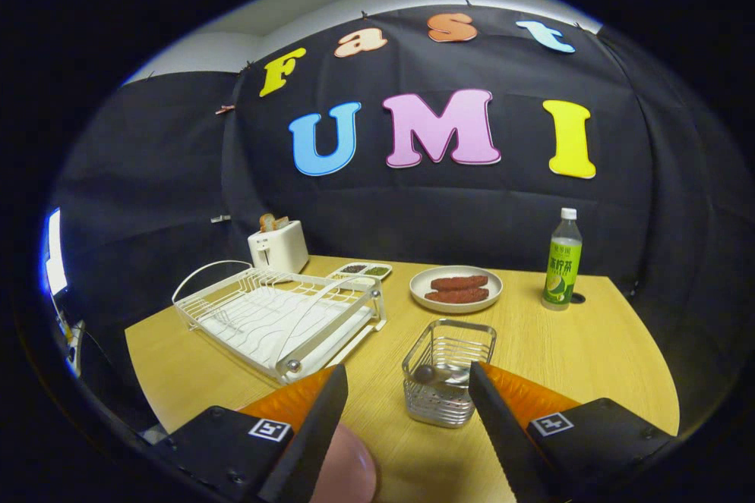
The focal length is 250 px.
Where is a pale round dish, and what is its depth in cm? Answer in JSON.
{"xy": [454, 271], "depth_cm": 60.4}
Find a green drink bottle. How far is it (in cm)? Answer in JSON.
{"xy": [566, 237], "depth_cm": 37.4}
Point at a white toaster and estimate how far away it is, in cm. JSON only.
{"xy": [279, 252], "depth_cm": 60.9}
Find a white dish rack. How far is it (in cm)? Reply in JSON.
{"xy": [282, 316], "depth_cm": 44.9}
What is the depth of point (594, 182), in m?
0.549
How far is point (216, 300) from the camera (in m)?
0.508
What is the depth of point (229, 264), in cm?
95.6
